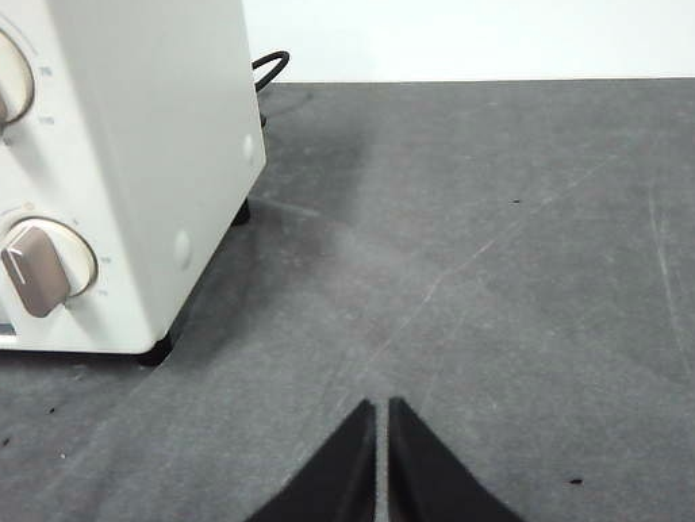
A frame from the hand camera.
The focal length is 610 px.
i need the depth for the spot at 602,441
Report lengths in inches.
The depth is 10.0 inches.
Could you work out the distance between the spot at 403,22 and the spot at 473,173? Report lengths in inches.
About 10.3 inches, straight-line.
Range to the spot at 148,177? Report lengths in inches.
Roughly 10.4 inches from the viewpoint.
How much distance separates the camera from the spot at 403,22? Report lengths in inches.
I'd say 26.1 inches.
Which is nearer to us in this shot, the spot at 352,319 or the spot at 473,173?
The spot at 352,319 is nearer.
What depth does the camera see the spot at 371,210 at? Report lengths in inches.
The camera is 17.4 inches from the spot at 371,210.
